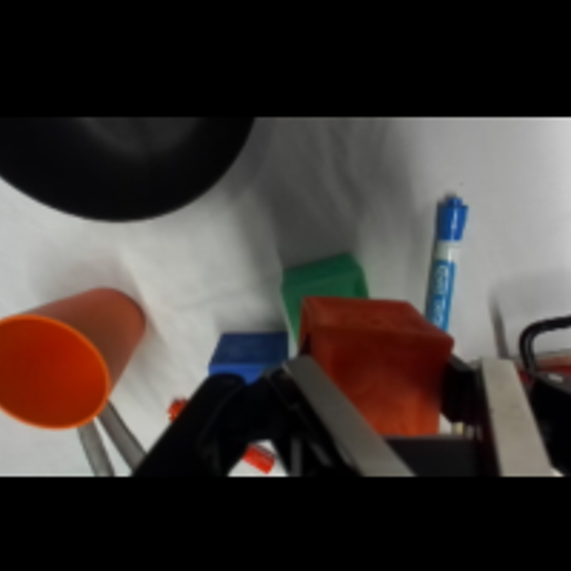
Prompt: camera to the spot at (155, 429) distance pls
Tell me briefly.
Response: Roughly 0.317 meters from the viewpoint.

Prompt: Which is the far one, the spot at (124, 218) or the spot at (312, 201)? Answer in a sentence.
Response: That would be the spot at (312, 201).

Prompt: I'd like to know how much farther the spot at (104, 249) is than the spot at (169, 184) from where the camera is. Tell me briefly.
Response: About 0.046 meters.

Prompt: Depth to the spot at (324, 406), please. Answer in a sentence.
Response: I'd say 0.087 meters.

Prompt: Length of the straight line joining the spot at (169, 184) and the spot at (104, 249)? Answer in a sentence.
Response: I'd say 0.088 meters.

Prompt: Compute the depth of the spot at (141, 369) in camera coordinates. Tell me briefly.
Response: Around 0.299 meters.

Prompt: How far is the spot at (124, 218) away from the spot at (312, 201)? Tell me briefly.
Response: Somewhere around 0.126 meters.

